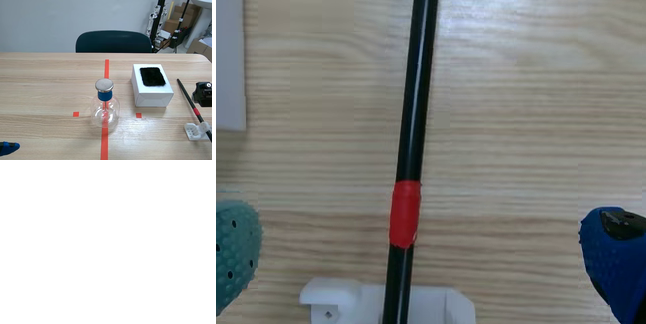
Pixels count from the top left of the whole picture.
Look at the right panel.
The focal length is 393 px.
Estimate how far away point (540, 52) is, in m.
0.206
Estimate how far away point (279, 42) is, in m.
0.202
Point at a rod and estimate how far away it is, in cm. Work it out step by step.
Pixel: (411, 118)
Edges: (392, 207), (418, 209)
Span in pixels = sqrt((418 - 392)^2 + (209 - 207)^2) = 26 px
Real span: about 1.2 cm
Depth = focal length * real span / span in pixels = 393 * 1.2 / 26 = 18.1 cm
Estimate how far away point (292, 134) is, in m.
0.207
